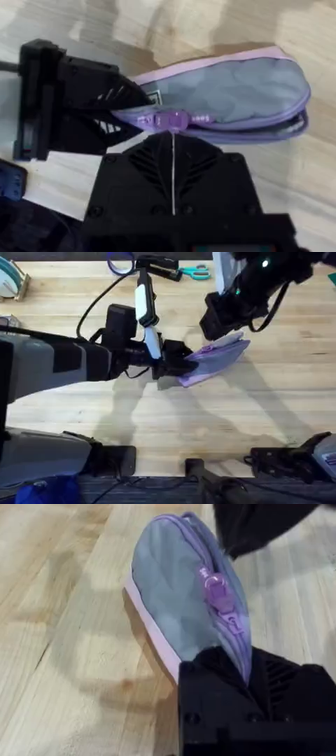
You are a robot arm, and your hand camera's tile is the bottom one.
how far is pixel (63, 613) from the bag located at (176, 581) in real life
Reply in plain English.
Approximately 5.2in.

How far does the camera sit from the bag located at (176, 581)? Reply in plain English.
8.9in or so.

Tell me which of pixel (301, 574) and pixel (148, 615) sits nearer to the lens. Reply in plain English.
Going with pixel (148, 615).

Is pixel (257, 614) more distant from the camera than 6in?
yes

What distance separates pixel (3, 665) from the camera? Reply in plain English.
It's roughly 9.3in from the lens.

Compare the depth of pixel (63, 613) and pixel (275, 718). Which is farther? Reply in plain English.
That's pixel (63, 613).

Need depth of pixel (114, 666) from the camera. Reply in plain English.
Around 9.8in.

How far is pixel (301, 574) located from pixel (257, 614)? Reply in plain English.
Best guess: 4.8in.

